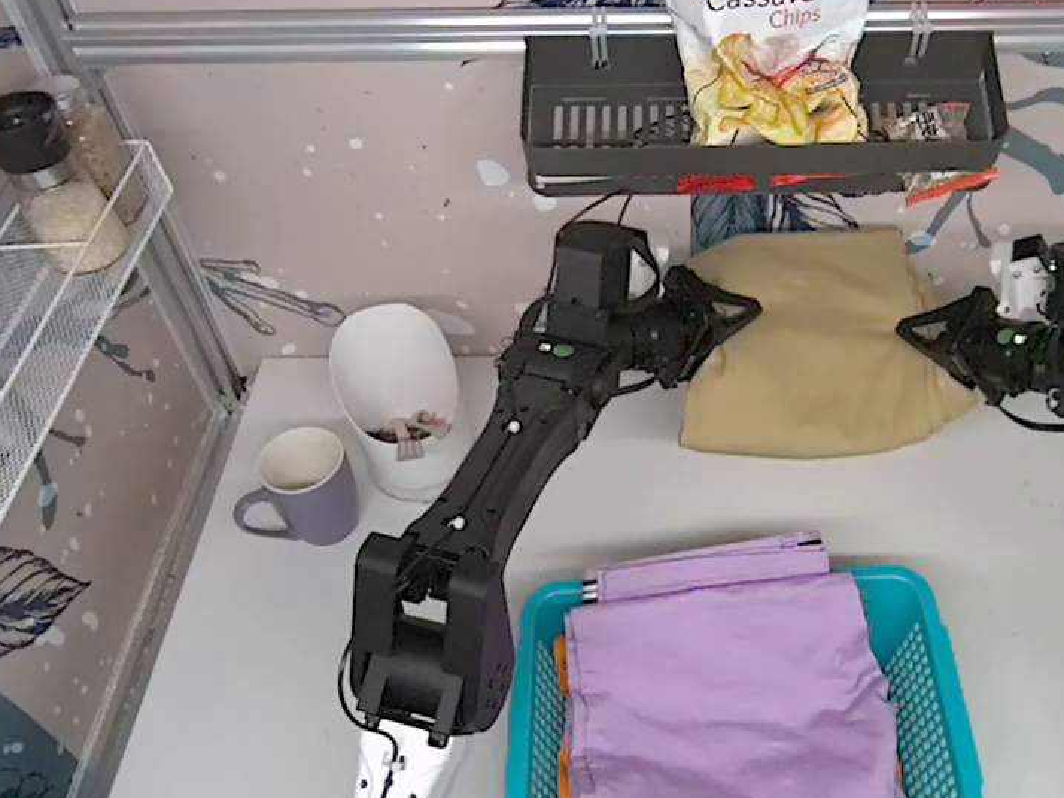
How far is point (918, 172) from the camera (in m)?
0.91
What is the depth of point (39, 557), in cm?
95.3
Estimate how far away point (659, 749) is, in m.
0.87
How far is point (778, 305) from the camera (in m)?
1.01
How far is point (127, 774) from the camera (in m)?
0.95
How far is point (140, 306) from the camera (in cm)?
112.5
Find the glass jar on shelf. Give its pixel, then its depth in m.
(82, 224), 0.842 m
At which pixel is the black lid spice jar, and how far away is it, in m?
(30, 136), 0.798 m
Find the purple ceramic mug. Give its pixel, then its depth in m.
(304, 472), 1.068 m
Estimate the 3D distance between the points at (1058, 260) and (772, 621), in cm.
36.9
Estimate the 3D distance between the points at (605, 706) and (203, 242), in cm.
67.8
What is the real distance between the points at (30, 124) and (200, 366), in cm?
44.8
